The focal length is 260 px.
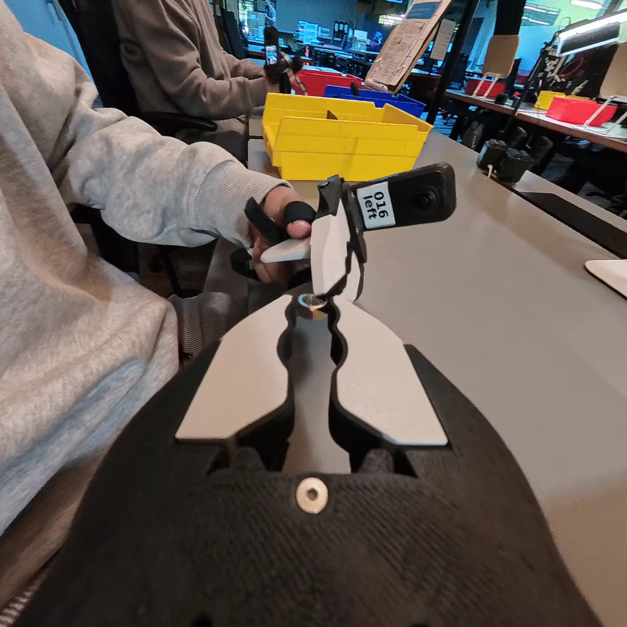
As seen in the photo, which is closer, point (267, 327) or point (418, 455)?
point (418, 455)

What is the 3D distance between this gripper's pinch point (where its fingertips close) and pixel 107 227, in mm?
364

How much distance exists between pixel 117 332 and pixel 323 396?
17.3cm

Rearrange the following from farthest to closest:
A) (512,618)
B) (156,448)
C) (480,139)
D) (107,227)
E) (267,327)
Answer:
(480,139)
(107,227)
(267,327)
(156,448)
(512,618)

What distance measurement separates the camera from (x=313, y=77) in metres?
1.142

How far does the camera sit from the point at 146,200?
274 millimetres

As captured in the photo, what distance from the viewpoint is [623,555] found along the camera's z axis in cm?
15.6

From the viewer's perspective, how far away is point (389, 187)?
0.228 meters

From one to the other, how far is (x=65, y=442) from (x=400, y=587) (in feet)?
0.672

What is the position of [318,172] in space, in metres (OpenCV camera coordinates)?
(0.009, -0.268, 0.500)

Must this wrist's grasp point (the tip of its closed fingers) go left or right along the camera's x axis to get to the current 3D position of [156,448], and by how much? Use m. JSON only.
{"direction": "left", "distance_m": 0.036}

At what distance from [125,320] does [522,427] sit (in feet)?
1.102

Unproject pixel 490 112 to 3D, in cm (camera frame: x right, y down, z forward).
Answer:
(142.2, -161.3, 210.8)

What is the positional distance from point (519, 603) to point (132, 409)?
0.242 meters

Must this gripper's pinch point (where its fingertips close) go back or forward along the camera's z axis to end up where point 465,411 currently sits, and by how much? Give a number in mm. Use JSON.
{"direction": "back", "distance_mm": 73}

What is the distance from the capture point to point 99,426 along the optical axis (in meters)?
0.186

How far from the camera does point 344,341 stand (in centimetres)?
9.8

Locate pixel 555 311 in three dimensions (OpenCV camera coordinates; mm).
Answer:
(287, -3, 312)

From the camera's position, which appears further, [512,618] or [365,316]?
[365,316]

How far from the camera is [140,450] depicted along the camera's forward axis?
0.061 metres

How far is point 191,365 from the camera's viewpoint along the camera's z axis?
0.278ft

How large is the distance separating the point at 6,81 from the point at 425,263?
429 millimetres

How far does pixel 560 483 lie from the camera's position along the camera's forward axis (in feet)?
0.591

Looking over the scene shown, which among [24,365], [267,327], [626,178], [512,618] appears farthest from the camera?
[626,178]

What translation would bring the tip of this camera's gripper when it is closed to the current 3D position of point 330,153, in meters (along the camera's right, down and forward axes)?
(0.031, -0.282, 0.328)

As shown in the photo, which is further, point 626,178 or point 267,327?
point 626,178

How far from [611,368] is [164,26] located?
1.121 meters
